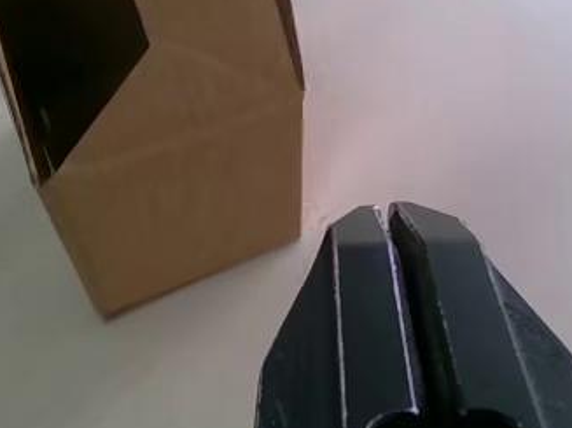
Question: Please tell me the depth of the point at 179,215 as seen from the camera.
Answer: About 6.8 inches

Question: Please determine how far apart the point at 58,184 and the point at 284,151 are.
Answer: About 2.1 inches

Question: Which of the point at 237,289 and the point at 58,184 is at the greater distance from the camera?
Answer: The point at 237,289

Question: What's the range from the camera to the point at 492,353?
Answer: About 2.5 inches

